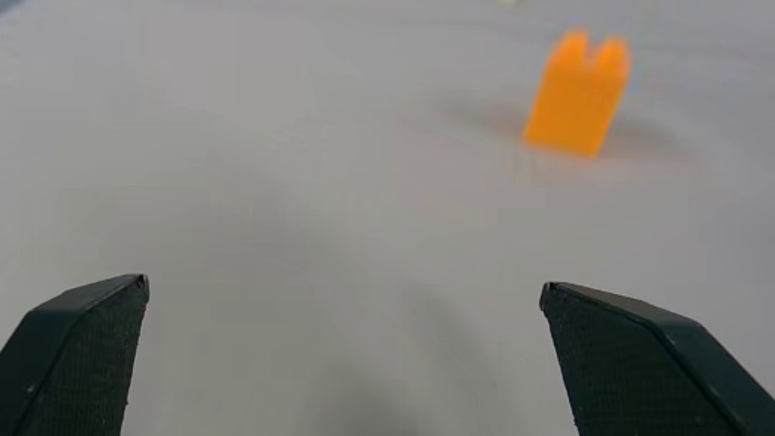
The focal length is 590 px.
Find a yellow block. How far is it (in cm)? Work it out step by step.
Location: (583, 84)
Edges: (561, 150), (594, 51)
Size in pixels = sqrt((594 - 561)**2 + (150 - 51)**2) = 104 px
Actual size ~ 4.1 cm
Distance = focal length * actual size / size in pixels = 590 * 4.1 / 104 = 23.3 cm
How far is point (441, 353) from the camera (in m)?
0.15
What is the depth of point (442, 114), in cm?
26.8
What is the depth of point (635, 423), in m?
0.07
